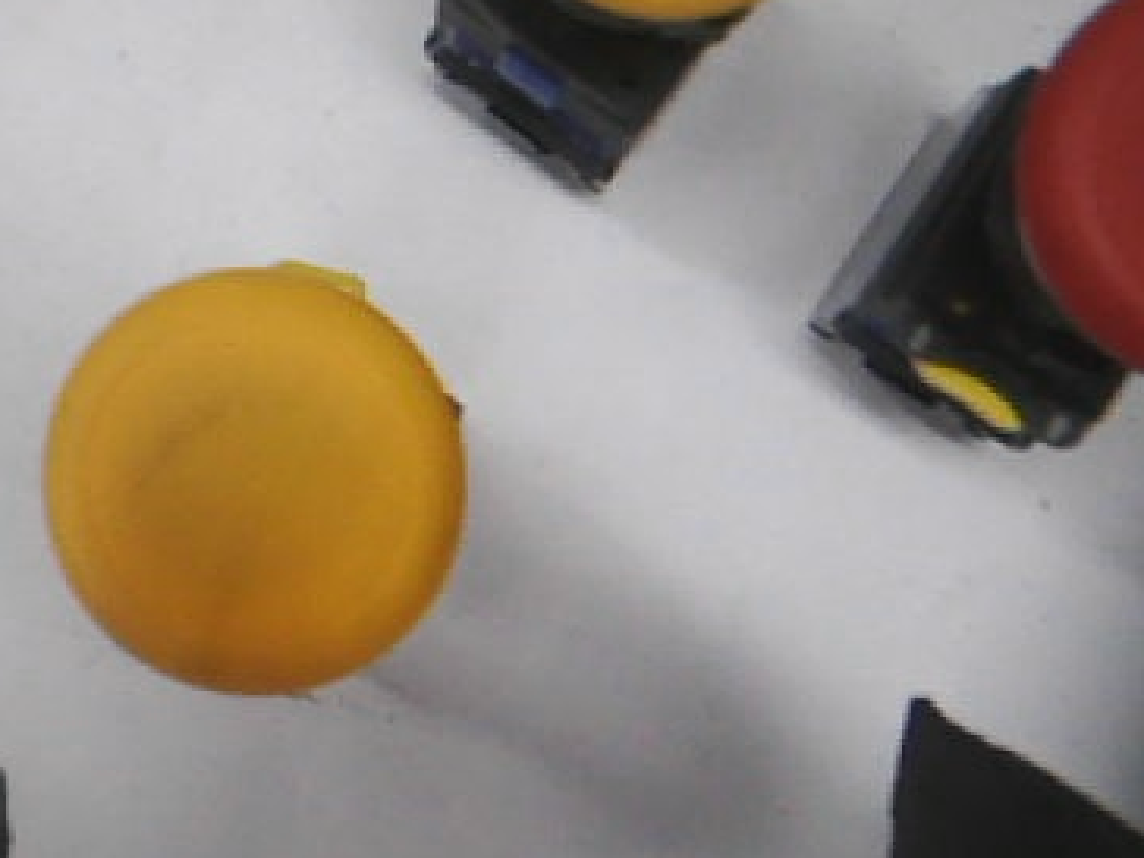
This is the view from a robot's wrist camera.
Jaw opening for the yellow button at <253, 482>?
It's about 3.8 centimetres across.
Say the depth of the yellow button at <253, 482>.
The yellow button at <253, 482> sits about 13.9 centimetres away.
